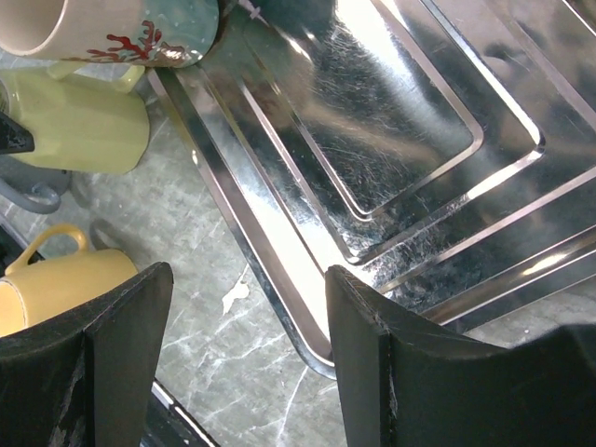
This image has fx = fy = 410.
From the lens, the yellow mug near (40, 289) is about 313 mm away.
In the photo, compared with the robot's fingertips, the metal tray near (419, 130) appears higher.
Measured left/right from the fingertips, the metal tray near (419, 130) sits 101 mm to the right.
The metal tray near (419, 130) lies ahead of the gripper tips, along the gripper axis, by 120 mm.
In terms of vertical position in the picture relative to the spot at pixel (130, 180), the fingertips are further down.
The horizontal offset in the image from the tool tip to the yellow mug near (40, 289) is 168 mm to the left.
